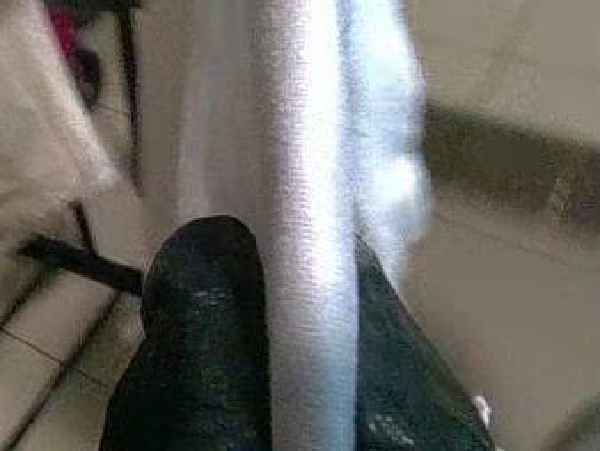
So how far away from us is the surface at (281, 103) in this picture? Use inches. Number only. 2.6
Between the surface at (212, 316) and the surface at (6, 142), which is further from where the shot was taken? surface at (6, 142)
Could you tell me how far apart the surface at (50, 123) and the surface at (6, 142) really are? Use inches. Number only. 3.3
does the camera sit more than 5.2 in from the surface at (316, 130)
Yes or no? No.
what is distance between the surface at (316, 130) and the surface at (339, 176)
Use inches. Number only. 0.2
